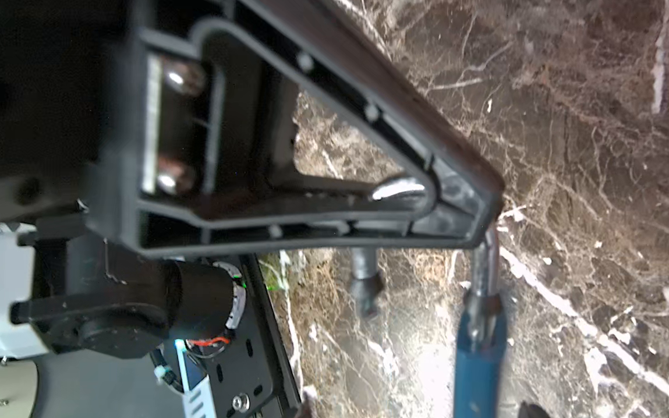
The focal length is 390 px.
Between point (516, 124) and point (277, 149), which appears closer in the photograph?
point (277, 149)

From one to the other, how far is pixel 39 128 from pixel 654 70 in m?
0.292

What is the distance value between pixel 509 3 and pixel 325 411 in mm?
332

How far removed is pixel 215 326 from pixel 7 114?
0.303 meters

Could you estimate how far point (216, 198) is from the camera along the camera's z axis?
9.8 centimetres

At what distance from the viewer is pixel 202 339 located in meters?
0.373

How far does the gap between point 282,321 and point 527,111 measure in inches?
10.20

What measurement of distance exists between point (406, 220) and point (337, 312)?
0.822 feet

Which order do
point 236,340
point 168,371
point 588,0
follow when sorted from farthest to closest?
point 168,371 → point 236,340 → point 588,0

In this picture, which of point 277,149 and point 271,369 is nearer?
point 277,149

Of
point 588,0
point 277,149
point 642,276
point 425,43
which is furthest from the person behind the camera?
point 425,43

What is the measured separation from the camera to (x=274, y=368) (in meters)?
0.348

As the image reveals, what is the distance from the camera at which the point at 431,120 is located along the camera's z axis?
0.263 feet

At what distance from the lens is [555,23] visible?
0.855 ft

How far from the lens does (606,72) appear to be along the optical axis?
9.06 inches

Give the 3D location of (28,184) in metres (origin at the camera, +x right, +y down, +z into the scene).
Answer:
(-0.062, -0.005, 0.096)

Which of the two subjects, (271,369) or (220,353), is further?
(220,353)

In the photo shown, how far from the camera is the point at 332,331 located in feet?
1.065

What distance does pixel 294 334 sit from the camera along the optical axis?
0.348 m

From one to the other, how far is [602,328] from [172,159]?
231 millimetres

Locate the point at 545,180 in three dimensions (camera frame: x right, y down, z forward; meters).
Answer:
(0.142, -0.018, 0.241)

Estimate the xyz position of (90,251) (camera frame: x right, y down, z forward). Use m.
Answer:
(-0.157, 0.026, 0.298)

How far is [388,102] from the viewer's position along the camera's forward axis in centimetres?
7.7
